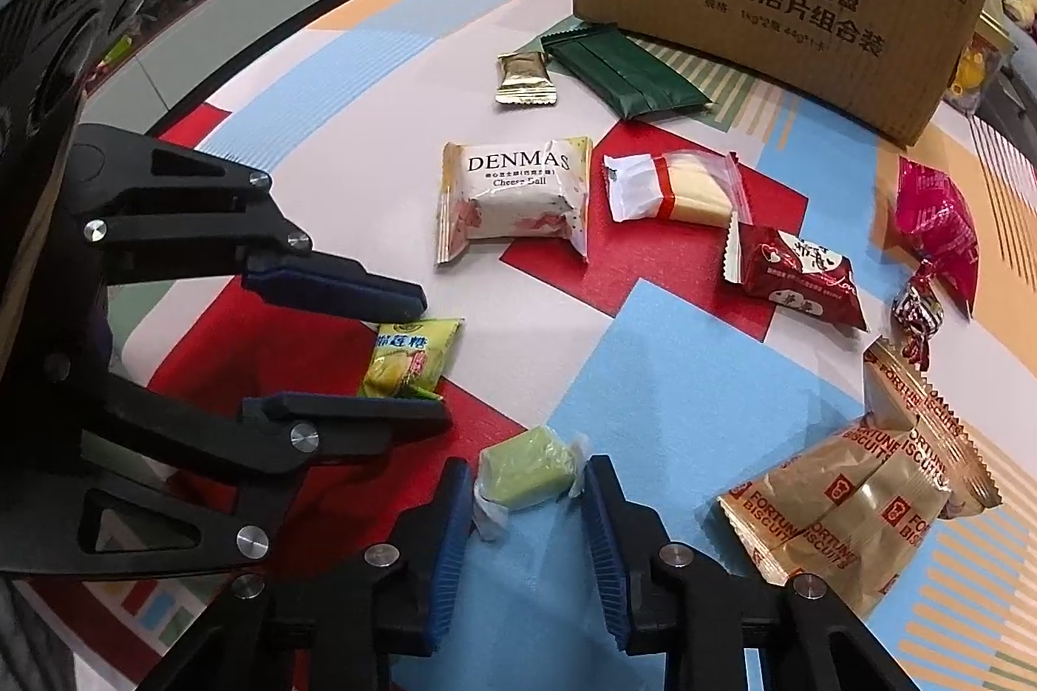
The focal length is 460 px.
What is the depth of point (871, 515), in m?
0.09
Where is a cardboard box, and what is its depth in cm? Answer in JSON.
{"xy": [851, 26], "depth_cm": 14.8}
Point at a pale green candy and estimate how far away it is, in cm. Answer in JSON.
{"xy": [526, 469], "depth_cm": 12.0}
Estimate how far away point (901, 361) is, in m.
0.10
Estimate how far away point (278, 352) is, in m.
0.15
